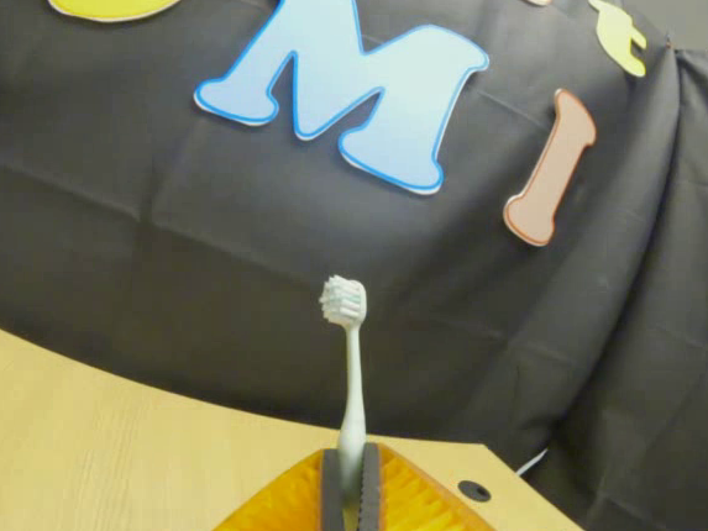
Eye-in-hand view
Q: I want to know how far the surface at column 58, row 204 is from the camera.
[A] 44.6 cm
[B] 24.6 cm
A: A
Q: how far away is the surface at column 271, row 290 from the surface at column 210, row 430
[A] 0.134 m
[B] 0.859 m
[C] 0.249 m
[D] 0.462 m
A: C
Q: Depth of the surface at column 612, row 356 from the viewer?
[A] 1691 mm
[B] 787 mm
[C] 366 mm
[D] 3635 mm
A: B
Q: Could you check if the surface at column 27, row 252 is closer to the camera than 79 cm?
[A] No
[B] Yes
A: B
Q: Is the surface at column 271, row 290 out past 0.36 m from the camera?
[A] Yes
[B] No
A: A
